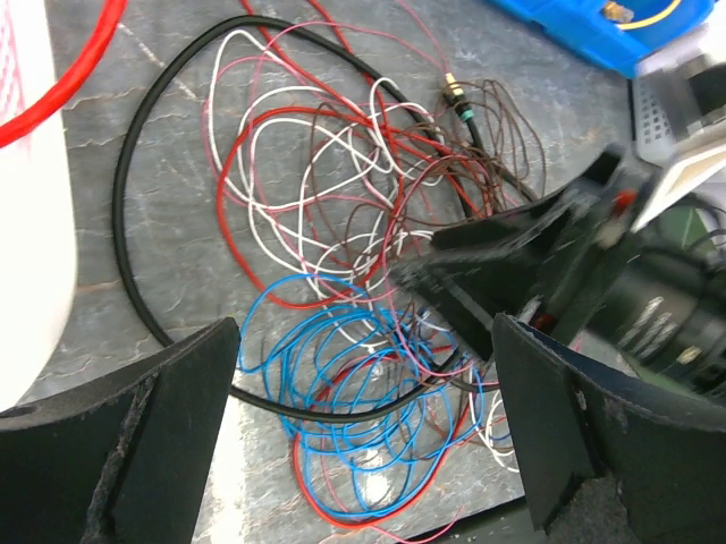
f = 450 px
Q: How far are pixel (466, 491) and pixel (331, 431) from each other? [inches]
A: Just about 5.7 inches.
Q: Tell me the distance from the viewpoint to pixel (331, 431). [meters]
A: Its depth is about 0.285 meters.
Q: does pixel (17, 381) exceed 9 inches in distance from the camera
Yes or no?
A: No.
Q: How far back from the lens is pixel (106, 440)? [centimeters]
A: The depth is 7.6 centimeters.
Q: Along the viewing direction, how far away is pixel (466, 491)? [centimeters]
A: That's 35.6 centimeters.
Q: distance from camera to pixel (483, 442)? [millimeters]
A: That's 370 millimeters.
